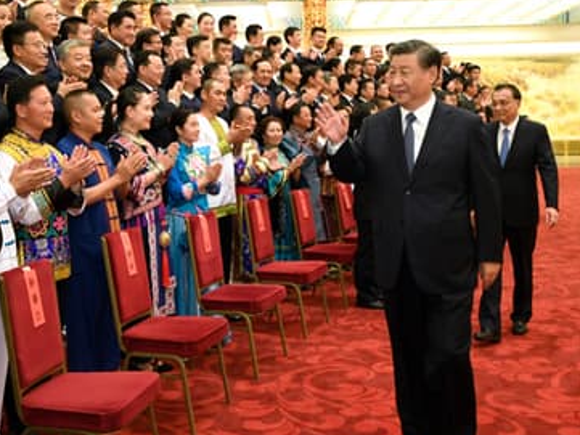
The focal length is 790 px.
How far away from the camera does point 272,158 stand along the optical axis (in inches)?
198

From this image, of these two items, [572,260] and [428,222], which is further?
[572,260]

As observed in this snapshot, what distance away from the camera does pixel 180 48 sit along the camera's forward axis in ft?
18.1

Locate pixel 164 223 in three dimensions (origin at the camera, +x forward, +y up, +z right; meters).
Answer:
(3.83, -0.03, -0.60)

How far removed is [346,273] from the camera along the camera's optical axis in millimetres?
6269

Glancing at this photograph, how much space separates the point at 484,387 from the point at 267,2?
1190cm

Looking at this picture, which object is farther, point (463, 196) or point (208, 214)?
point (208, 214)

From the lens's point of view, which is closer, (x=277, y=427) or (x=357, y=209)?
(x=277, y=427)

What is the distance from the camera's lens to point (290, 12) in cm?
1673

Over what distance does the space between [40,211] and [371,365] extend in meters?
1.76

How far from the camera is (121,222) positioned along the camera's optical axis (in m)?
3.55

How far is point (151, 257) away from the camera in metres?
3.70

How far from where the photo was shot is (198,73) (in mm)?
4875

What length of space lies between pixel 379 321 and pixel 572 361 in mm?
1174

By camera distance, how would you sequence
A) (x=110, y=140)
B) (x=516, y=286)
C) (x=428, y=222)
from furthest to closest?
(x=516, y=286)
(x=110, y=140)
(x=428, y=222)

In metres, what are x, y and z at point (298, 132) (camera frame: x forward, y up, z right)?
(5.57, 0.60, 0.06)

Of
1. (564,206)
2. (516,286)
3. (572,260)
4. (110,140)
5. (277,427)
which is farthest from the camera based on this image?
(564,206)

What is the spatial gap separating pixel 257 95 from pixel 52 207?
2.97m

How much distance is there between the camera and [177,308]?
421 cm

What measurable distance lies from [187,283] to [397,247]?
181 centimetres

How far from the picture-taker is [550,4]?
16.0m

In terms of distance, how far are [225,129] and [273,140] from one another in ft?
1.65

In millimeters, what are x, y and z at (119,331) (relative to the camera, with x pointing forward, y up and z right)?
(3054, -434, -651)
